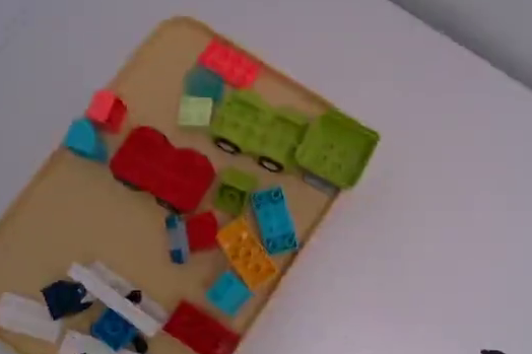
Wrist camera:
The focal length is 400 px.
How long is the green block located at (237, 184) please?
0.04 metres.
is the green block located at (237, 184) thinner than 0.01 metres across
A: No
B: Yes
A: No
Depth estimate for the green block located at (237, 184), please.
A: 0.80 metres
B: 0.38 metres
B: 0.38 metres
